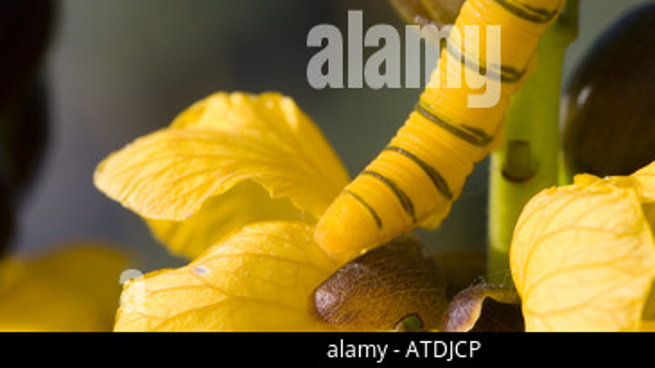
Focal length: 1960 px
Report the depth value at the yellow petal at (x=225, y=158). About 116 millimeters from the camera.
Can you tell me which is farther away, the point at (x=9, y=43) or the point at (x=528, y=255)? Probably the point at (x=9, y=43).
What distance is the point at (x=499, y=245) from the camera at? Depth: 117 millimeters.
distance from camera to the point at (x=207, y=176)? I'd estimate 114 millimeters.
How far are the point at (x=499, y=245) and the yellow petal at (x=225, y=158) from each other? 17 millimeters
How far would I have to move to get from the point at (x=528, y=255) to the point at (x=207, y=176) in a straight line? I get 21 millimeters.
